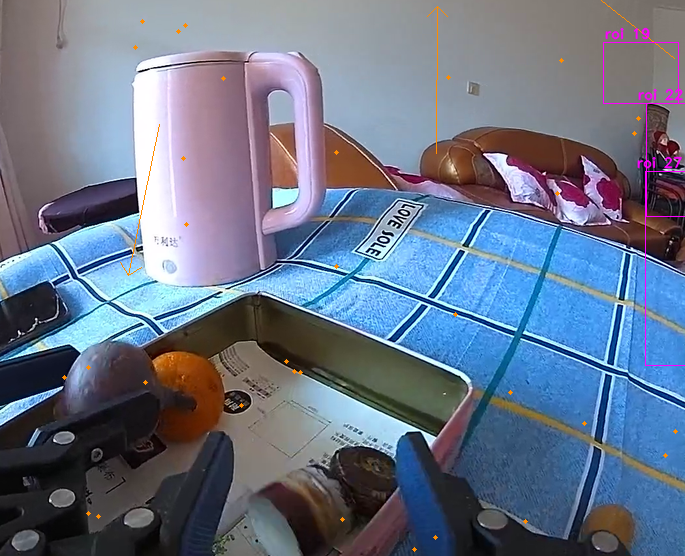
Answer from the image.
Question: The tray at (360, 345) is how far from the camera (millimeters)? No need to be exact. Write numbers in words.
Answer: two hundred eight millimetres

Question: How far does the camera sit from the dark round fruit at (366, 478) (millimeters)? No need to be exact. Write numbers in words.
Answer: one hundred forty-three millimetres

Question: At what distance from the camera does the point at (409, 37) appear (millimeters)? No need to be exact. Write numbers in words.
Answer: two thousand one hundred sixty-four millimetres

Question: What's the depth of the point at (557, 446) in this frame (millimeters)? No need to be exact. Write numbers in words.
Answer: one hundred eighty-seven millimetres

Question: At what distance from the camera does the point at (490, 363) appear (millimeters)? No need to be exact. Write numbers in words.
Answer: two hundred fifty-six millimetres

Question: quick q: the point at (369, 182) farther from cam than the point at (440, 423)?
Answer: yes

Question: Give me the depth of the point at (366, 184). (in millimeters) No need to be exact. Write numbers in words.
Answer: one thousand one hundred nine millimetres

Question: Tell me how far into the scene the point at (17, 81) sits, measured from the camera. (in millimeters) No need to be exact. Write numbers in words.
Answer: one thousand four hundred fifty-one millimetres

